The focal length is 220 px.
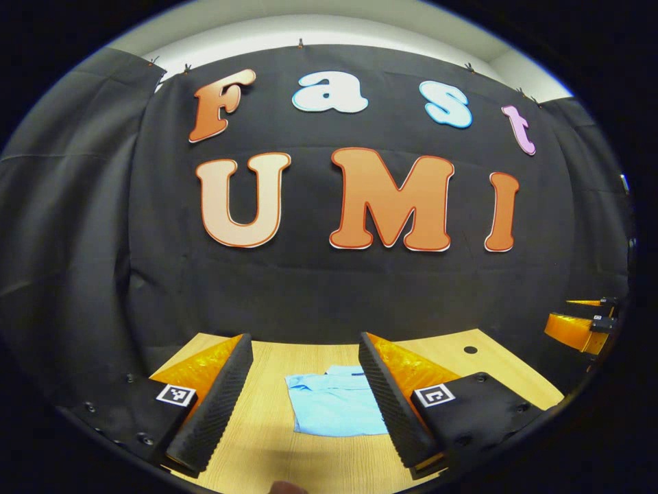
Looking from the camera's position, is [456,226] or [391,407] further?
[456,226]

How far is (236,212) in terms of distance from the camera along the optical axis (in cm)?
61.6

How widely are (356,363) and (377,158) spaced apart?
2.301ft

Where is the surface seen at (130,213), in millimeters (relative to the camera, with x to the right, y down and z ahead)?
(-732, -152, 560)

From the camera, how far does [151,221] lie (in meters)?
0.583

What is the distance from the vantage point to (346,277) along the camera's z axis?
0.658m

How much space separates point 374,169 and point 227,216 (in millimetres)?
469

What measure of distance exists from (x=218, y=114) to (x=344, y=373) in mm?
1033

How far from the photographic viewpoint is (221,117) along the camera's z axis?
1.877 feet

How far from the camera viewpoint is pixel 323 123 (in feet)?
1.906

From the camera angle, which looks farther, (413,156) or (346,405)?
(413,156)

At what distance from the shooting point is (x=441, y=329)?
2.223 feet

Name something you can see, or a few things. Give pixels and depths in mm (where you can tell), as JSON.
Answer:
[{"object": "wooden table", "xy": [273, 457]}, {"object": "shirt", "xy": [335, 409], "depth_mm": 370}]

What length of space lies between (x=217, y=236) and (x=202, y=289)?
0.225 meters

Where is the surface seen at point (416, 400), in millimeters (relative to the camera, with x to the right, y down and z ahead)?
(38, 69, 63)

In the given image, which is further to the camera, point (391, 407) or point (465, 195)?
point (465, 195)

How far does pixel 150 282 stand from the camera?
583 millimetres

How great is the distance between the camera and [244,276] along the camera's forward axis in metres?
0.649
